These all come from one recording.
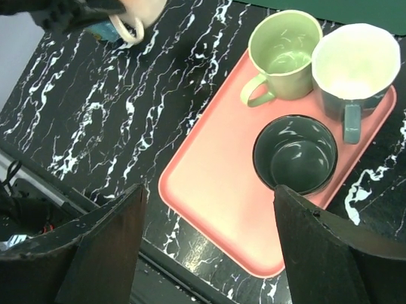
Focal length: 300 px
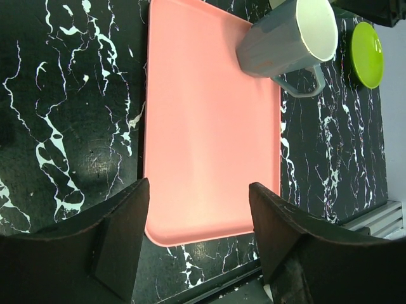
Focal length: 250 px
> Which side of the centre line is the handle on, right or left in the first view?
right
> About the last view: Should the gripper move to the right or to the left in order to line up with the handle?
right
